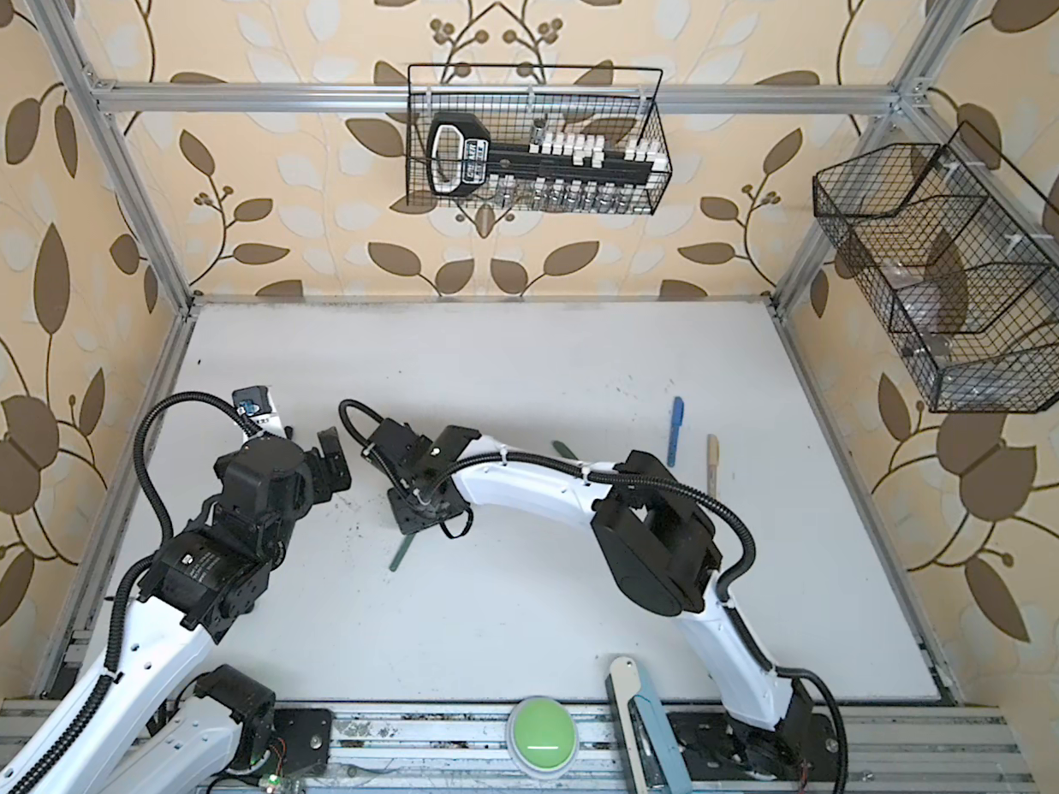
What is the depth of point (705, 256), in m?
1.18
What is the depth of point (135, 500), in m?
0.98
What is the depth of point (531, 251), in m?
1.17
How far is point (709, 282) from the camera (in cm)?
123.1
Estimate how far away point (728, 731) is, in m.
0.74
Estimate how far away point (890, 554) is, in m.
0.95
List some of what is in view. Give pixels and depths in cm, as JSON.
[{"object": "green round button", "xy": [543, 739], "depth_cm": 73.2}, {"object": "grey teal tool holder", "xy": [651, 758], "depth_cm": 72.0}, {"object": "black bit set case", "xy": [549, 170], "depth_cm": 84.6}, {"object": "aluminium frame rails", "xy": [389, 749], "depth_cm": 76.3}]
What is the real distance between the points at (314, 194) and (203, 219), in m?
0.21
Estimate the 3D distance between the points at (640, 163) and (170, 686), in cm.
78.4
